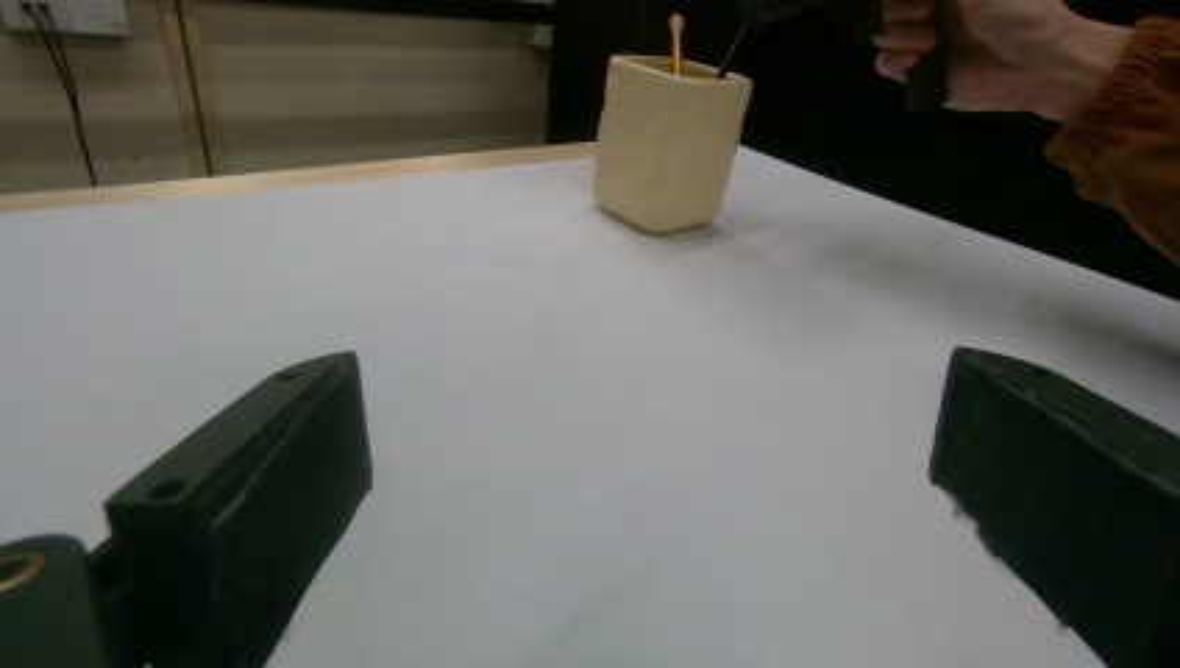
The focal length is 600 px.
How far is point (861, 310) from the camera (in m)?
0.384
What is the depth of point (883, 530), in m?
0.225
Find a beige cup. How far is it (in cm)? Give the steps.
Location: (669, 129)
Endpoints: (600, 130), (730, 161)
Size in the image = sqrt((730 - 600)^2 + (161 - 130)^2) = 134 px
True size ≈ 9.6 cm
Depth = focal length * true size / size in the image = 600 * 9.6 / 134 = 43.0 cm
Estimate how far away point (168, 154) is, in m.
1.252
